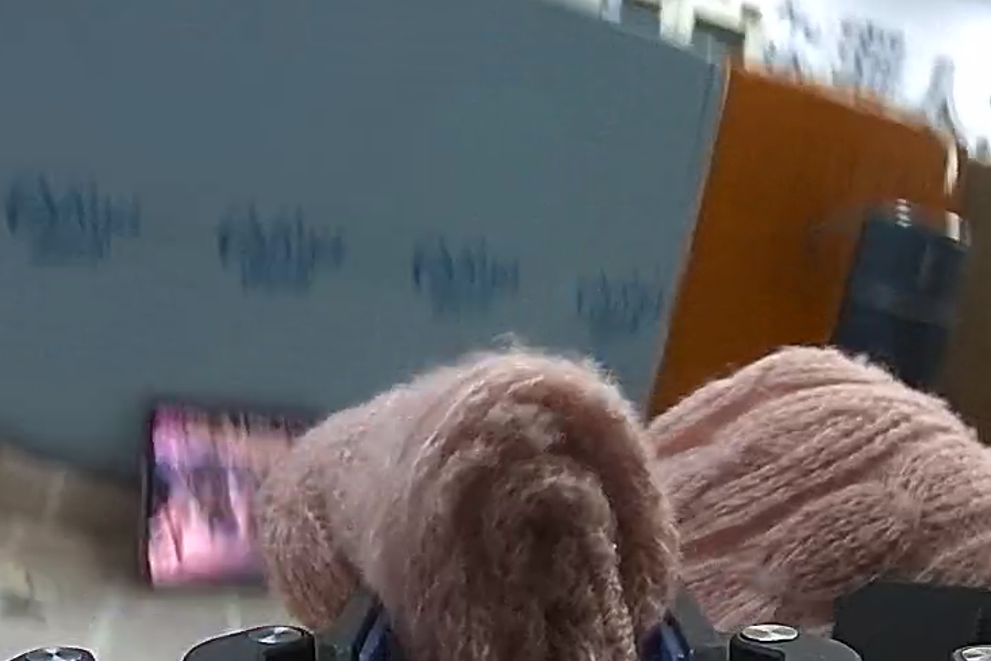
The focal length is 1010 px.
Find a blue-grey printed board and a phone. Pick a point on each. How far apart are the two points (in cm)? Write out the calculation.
Blue-grey printed board: at (15, 149), depth ≈ 35.5 cm
Phone: at (210, 461), depth ≈ 41.0 cm
Difference across the image ≈ 14.2 cm
Depth difference = 41.0 − 35.5 = 5.5 cm
Straight-line distance = √(difference across the image² + depth difference²) = √(14.2² + 5.5²) = 15.2 cm
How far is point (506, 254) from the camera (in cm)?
47.1
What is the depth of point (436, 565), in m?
0.111
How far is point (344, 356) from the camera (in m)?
0.443
